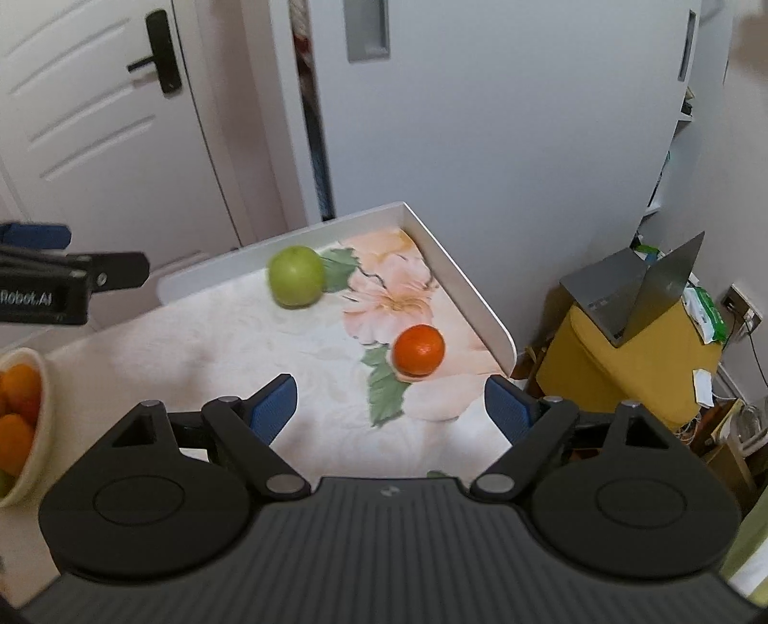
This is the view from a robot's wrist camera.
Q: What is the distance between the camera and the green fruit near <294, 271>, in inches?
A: Depth: 11.6 in.
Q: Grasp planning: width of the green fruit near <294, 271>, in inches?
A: Approximately 2.0 in.
